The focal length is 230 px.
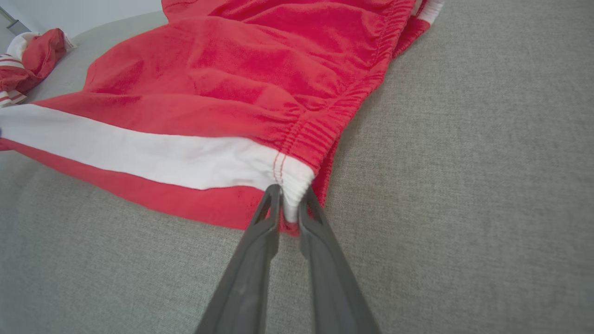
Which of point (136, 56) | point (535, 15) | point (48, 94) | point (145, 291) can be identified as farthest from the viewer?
point (48, 94)

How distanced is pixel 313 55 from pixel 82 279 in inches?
8.60

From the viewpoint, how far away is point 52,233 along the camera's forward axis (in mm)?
168

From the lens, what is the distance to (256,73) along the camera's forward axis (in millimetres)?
165

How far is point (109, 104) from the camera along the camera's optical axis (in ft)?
0.576

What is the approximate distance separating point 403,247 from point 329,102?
3.44 inches

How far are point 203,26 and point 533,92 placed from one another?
0.236 m

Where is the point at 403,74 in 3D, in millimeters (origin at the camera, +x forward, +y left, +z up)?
(153, -73, 62)

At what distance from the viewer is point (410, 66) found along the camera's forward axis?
0.155 meters

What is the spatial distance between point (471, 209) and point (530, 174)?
0.116 ft

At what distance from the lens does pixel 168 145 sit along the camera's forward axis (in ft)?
0.492

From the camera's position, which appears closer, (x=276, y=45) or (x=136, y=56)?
(x=276, y=45)

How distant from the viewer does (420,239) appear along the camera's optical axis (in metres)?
0.106

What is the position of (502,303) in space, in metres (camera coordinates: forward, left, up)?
(0.090, -0.087, -0.057)

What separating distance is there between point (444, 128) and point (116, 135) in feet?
0.728

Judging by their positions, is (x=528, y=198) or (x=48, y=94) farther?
(x=48, y=94)

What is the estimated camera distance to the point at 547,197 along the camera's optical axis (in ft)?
0.329

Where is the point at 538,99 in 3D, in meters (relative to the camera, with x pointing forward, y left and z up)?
(0.122, -0.139, 0.038)

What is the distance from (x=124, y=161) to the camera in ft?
0.528

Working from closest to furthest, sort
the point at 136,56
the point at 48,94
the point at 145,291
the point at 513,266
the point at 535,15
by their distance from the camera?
the point at 513,266 → the point at 145,291 → the point at 535,15 → the point at 136,56 → the point at 48,94

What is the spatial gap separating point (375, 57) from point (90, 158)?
0.718 feet

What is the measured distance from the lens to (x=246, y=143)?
0.399 feet

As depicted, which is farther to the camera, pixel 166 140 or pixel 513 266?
pixel 166 140
